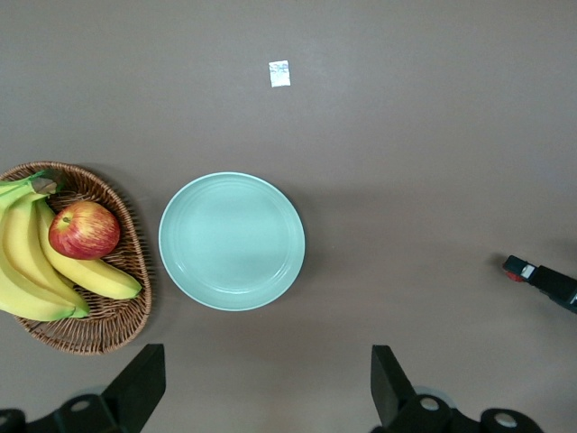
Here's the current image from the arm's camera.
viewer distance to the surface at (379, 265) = 506 mm
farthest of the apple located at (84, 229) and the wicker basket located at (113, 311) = the wicker basket
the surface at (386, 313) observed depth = 525 mm
